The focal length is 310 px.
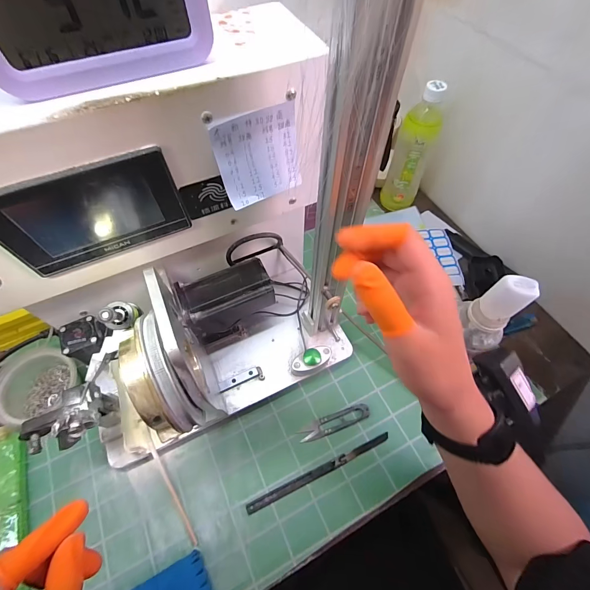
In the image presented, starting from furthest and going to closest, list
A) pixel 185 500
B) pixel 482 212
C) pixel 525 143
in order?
pixel 482 212 → pixel 525 143 → pixel 185 500

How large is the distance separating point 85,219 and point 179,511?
34.4 centimetres

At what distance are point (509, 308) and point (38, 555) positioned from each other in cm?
42.0

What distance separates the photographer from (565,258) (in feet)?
1.506

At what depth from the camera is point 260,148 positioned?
271 millimetres

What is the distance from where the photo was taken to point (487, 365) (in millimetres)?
278

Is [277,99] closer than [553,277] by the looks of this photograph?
Yes

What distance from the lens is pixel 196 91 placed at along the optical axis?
0.708ft

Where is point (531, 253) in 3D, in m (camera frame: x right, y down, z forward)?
(0.381, -0.067, 0.504)

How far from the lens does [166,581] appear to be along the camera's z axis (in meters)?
0.329

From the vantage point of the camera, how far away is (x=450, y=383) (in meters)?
0.218

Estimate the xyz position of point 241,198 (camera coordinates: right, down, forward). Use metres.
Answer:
(-0.049, -0.089, 0.286)

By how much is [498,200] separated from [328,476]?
0.503m

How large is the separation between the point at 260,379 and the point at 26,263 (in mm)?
286

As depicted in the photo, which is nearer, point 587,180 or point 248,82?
point 248,82

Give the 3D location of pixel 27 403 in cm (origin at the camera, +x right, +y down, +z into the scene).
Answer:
(-35.7, 14.4, 41.8)

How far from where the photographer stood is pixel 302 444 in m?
0.412

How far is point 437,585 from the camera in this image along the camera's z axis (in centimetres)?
47.0

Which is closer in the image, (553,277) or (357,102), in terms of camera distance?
(357,102)

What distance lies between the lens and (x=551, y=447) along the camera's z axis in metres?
0.547

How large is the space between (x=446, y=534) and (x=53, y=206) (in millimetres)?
670

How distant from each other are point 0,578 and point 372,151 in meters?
0.349

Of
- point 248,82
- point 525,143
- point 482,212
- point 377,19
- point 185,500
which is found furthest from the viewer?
point 482,212
